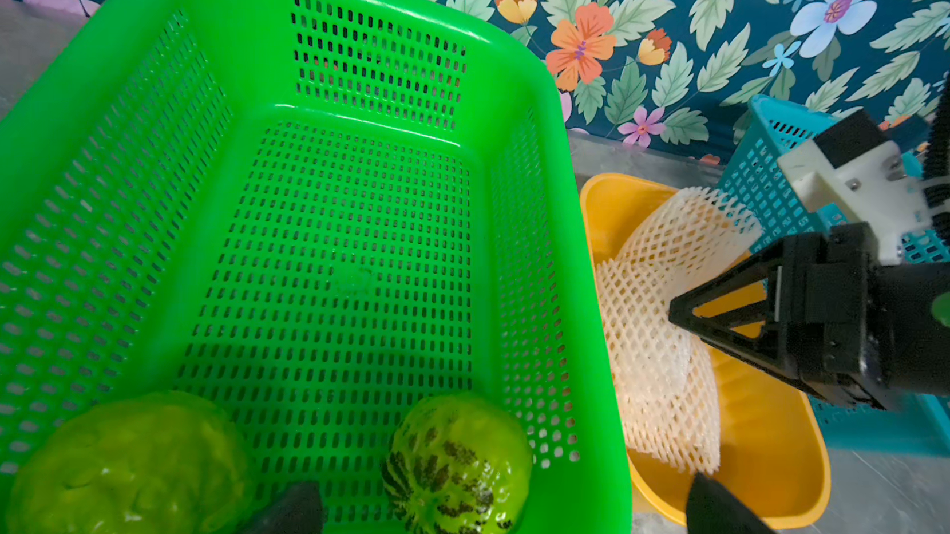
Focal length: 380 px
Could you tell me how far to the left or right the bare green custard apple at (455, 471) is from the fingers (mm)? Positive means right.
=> -24
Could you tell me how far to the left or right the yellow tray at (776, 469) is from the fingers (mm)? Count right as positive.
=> 184
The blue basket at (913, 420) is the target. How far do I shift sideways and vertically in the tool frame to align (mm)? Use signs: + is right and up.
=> (271, -107)
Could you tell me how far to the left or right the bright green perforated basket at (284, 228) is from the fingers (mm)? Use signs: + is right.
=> -161
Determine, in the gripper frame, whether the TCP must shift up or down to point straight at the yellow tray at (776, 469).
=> down
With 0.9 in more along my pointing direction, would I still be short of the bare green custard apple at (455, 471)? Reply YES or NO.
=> YES.
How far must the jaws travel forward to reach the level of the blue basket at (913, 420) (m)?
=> 0.128
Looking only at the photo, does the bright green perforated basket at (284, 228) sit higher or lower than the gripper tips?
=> Higher.
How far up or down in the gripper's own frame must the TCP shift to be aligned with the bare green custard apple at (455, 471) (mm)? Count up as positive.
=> -56
